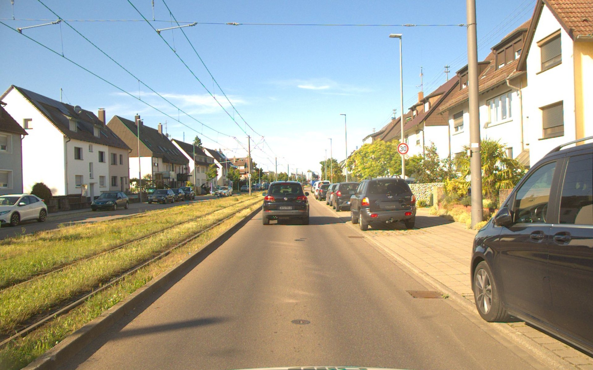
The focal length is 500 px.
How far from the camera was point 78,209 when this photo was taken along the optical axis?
39.3 meters

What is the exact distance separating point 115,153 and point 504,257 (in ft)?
209

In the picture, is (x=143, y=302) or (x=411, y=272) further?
(x=411, y=272)

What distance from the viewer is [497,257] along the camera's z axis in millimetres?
5539

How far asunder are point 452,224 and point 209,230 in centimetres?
811

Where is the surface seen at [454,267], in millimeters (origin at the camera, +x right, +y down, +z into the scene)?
(2884, 1534, 9377)

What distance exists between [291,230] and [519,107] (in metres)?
15.5

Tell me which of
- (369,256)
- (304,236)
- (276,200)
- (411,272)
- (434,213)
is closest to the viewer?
(411,272)

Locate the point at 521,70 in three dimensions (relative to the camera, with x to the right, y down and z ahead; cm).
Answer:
(1026, -495, 2320)

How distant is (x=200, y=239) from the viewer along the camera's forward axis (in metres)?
13.8

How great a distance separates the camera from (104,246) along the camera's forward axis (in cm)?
1259

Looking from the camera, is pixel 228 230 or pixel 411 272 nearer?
pixel 411 272

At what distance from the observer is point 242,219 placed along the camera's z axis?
70.2 feet

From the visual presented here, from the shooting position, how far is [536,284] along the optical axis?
4.61 m

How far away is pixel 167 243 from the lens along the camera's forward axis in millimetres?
12973

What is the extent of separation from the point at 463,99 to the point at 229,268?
27.4m

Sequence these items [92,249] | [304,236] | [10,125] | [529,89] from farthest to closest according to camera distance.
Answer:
[10,125]
[529,89]
[304,236]
[92,249]

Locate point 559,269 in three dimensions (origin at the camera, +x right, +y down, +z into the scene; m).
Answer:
(2.18, 0.71, 4.22)

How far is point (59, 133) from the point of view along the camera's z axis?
49.8 metres

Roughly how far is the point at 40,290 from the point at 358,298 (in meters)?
4.61

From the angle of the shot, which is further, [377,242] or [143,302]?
[377,242]

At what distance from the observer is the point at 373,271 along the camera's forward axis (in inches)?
361

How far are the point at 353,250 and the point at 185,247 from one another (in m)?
4.05
